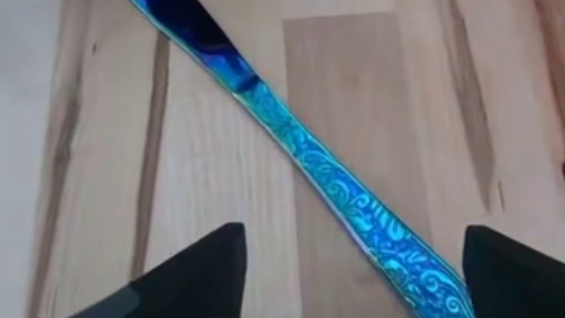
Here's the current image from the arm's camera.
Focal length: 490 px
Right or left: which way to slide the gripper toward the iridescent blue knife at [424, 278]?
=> right
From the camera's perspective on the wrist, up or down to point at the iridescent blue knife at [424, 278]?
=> down
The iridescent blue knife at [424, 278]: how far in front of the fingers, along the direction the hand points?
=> approx. 1.4 in
